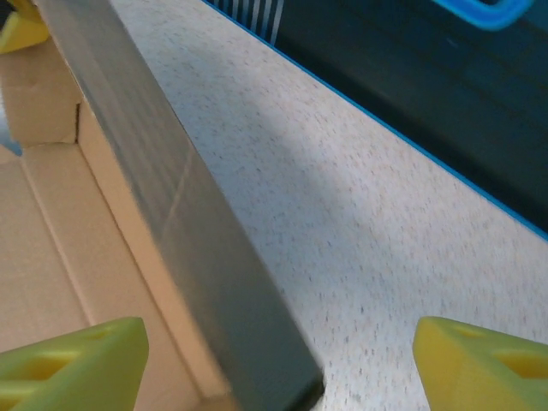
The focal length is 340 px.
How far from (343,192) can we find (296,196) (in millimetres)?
55

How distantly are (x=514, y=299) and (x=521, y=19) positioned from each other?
0.271 meters

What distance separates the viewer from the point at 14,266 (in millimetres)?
277

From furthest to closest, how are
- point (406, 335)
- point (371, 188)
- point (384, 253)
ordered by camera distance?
1. point (371, 188)
2. point (384, 253)
3. point (406, 335)

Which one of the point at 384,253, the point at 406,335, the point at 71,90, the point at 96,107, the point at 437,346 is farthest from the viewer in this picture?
the point at 384,253

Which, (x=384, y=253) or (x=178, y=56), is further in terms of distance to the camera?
(x=178, y=56)

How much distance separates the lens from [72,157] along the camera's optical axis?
325mm

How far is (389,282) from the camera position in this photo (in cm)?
33.6

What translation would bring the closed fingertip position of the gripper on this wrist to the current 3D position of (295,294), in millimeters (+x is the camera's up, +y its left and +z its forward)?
(-45, -18, 222)

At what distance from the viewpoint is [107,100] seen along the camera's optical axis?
165 millimetres

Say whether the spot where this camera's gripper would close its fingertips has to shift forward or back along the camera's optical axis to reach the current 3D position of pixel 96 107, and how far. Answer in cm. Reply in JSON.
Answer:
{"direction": "forward", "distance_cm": 6.7}

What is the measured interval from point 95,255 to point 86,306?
44mm

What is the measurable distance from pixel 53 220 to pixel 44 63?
0.432 ft

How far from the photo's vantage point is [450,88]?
369 mm

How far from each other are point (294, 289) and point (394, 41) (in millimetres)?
295

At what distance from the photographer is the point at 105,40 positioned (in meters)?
0.184

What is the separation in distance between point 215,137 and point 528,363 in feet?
1.155

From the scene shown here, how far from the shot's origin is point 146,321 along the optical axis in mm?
274

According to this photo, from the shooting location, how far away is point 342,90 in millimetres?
460

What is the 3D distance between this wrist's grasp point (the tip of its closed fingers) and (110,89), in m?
0.149

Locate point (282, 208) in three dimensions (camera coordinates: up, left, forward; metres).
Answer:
(0.000, -0.007, 0.353)

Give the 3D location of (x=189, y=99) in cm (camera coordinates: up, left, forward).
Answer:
(13.0, 10.2, 39.9)

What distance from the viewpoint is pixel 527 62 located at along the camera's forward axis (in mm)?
311

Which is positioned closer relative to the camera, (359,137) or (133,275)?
(133,275)

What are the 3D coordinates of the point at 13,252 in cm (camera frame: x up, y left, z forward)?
(-3.7, 22.2, 28.1)

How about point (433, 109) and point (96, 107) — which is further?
point (433, 109)

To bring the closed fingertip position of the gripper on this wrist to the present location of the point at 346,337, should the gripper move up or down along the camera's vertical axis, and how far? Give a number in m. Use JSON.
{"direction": "down", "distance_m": 0.083}
